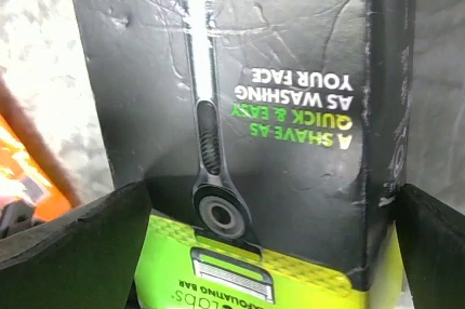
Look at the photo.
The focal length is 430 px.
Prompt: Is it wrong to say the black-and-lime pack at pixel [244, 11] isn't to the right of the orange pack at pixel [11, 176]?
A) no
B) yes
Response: B

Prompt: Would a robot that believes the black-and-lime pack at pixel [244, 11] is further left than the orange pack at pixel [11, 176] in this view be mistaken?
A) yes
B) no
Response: A

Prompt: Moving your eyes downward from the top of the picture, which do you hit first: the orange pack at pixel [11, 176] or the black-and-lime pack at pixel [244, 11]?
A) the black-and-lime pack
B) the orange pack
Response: A

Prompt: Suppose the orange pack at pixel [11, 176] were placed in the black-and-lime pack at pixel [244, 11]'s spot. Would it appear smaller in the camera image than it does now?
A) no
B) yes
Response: A

